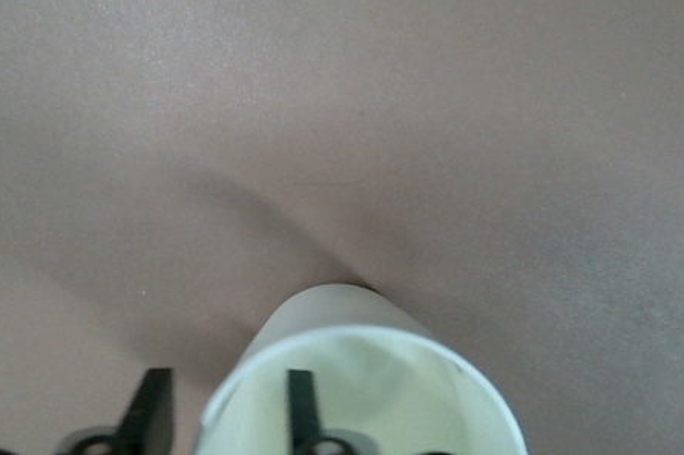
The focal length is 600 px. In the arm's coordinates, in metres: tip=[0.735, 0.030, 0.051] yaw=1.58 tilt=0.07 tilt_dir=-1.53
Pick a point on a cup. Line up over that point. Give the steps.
Cup: at (384, 392)
Going straight down, the gripper lands at: (226, 424)
Error right in the image ≈ 0.050 m
Error up in the image ≈ -0.013 m, ignoring height (the point only appears above the landing spot because of the viewpoint)
Image right, in the arm's axes = (cos(yaw), sin(yaw)) = (cos(1.58), sin(1.58)) = (-0.009, 1.000)
Image up, in the arm's axes = (-sin(yaw), cos(yaw)) = (-1.000, -0.009)
Move = error right × image right + error up × image up = 0.050 × (-0.009, 1.000) + (-0.013) × (-1.000, -0.009) = (0.013, 0.050) m
Goal = tip + move = (0.735, 0.030) + (0.013, 0.050) = (0.748, 0.080) m
Length of the move = √(0.013² + 0.050²) = 0.052 m
Lined up already (within 0.02 m)? 0.052 ≥ 0.02, so no
